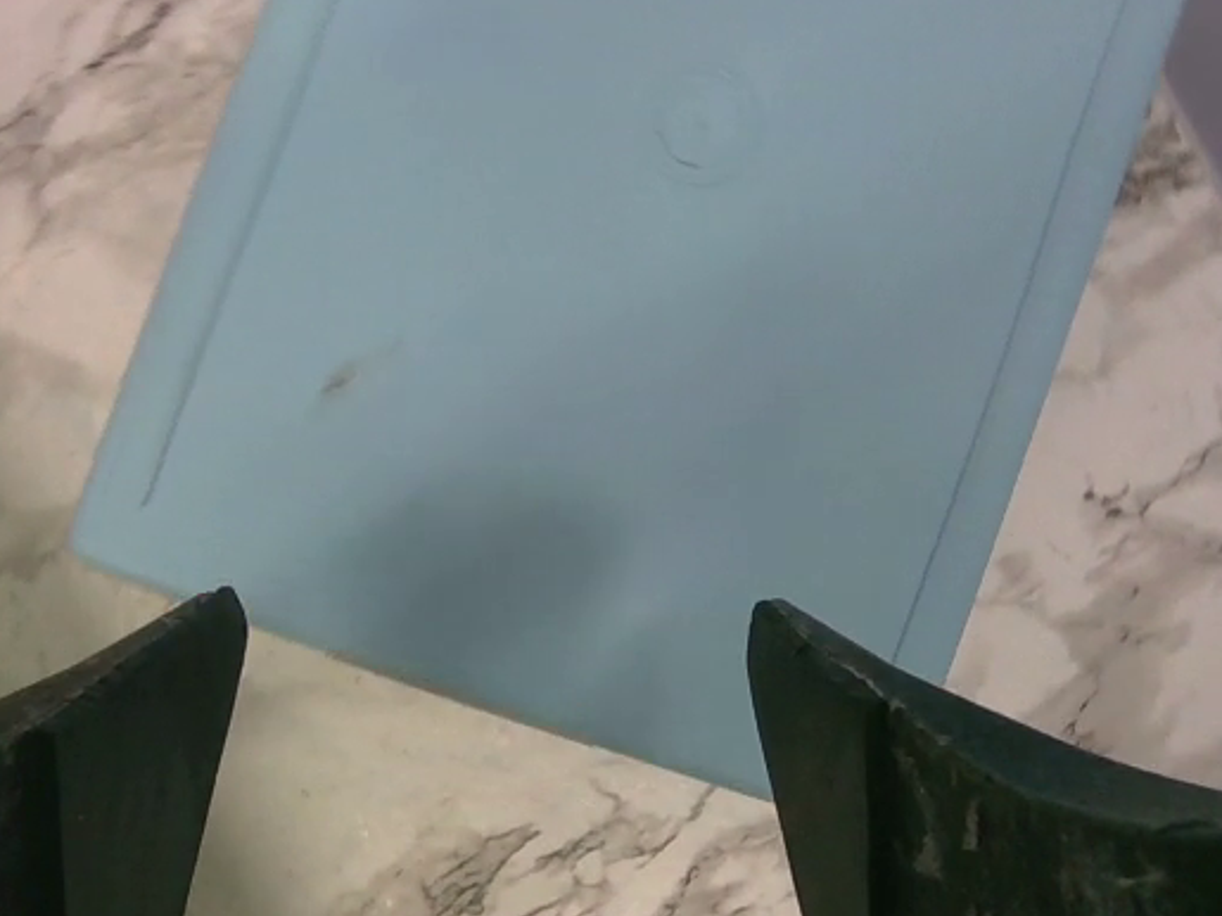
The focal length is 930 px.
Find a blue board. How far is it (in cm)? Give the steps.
Pixel: (627, 274)
Edges: (231, 102), (1045, 392)
Size in pixels = √((1045 − 231)² + (392 − 102)²) = 864 px
Actual size ≈ 18.7 cm
Distance = focal length × actual size / size in pixels = 930 × 18.7 / 864 = 20.1 cm
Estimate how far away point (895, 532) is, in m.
0.203
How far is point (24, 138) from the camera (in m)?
0.269
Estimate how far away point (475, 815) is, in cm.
28.2
